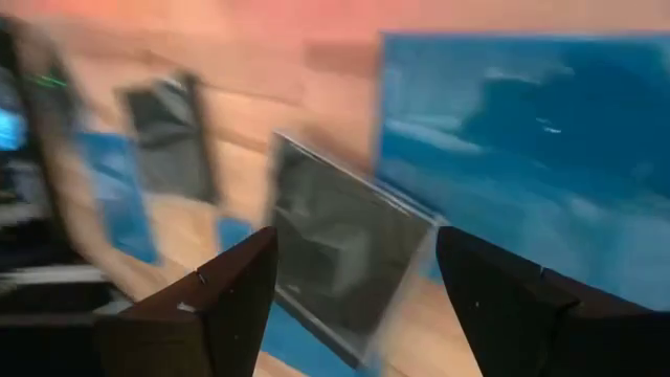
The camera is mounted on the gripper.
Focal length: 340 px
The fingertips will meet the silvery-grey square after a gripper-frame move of 0.010 m to the left, 0.086 m down and 0.124 m forward.
